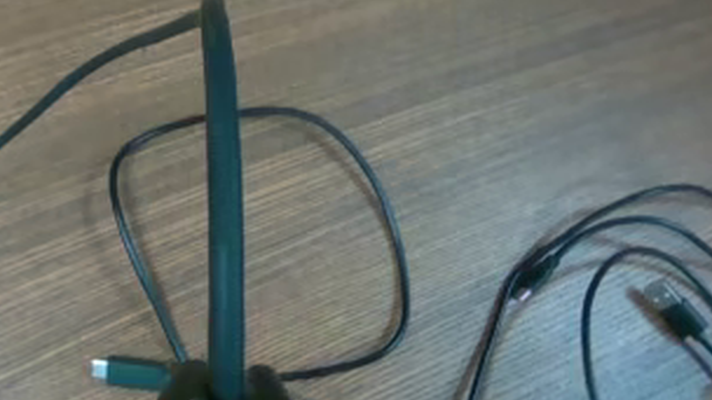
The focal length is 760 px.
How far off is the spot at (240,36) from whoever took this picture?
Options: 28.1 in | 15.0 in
15.0 in

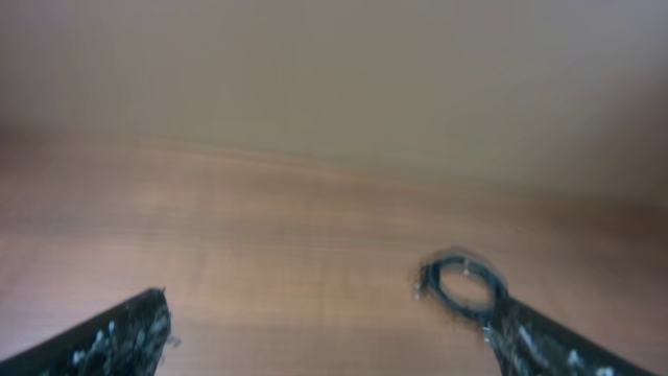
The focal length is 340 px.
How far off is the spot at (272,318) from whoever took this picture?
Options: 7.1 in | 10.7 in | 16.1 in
16.1 in

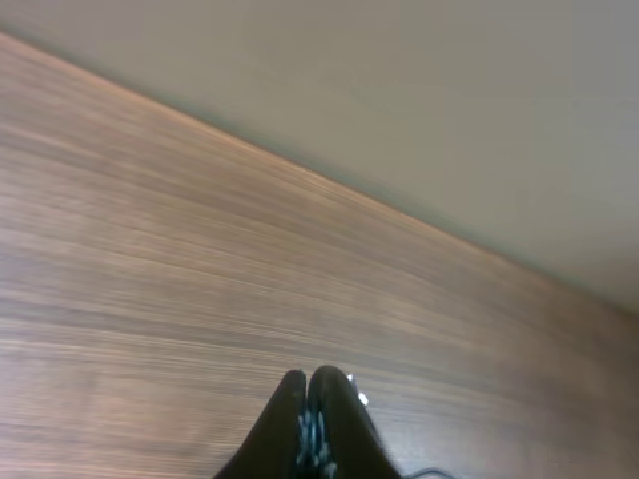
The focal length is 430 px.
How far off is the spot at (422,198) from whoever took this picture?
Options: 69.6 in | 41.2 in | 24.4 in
24.4 in

